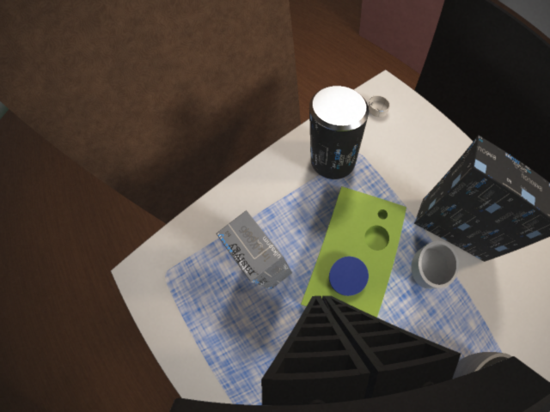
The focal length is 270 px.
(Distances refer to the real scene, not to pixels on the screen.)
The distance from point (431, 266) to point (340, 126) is 217 mm.
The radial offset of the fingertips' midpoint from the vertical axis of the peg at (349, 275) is 52 mm.
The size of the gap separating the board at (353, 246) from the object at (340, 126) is 15 mm.
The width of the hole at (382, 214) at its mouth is 14 mm.
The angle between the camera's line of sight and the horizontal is 68 degrees.
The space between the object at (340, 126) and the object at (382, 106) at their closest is 80 mm.
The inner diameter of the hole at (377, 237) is 33 mm.
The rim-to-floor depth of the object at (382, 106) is 13 mm.
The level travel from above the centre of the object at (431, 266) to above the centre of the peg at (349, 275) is 117 mm.
